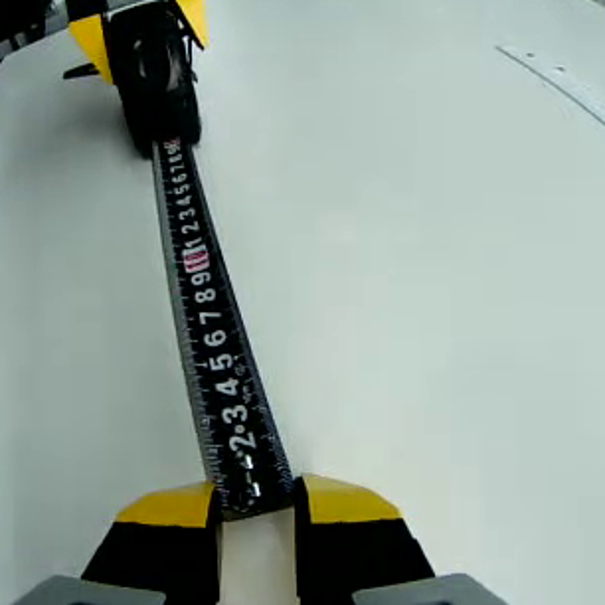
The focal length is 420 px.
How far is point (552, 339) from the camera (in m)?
0.14
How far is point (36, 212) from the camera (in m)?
0.24
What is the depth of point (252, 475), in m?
0.11
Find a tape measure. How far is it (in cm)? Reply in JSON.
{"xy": [244, 457], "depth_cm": 11.6}
